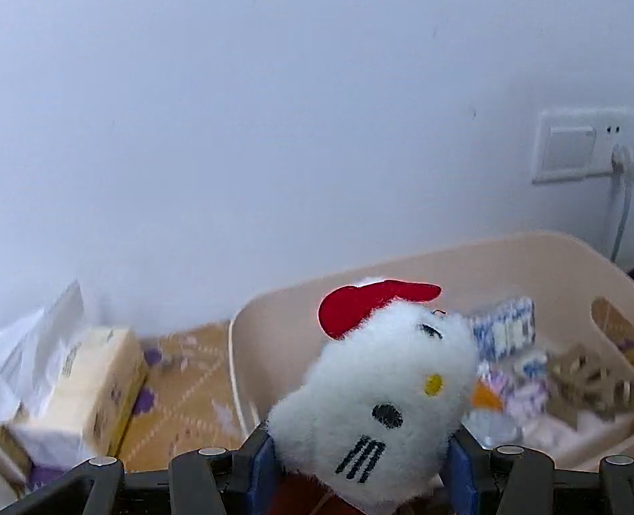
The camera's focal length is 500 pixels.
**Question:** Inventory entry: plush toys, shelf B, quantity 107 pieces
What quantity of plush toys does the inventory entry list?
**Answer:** 107 pieces

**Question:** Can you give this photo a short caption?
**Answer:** A gripper holds a fluffy white plush with a red bow in front of a pale bin.

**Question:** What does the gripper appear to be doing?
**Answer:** It seems to be holding a soft toy near a bin, perhaps moving it in or out.

**Question:** Depth estimate for the spot at 287,299, please. (in centimetres)
**Answer:** 37

**Question:** Do you think the tissue box located at 85,389 or the white plush toy located at 378,406 is closer to the camera?
**Answer:** white plush toy

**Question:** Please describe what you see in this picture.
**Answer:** A black gripper holds a white plush character with a red bow, with a pale bin of assorted items behind it, a pack of tissues on the left and a switch and socket on the wall.

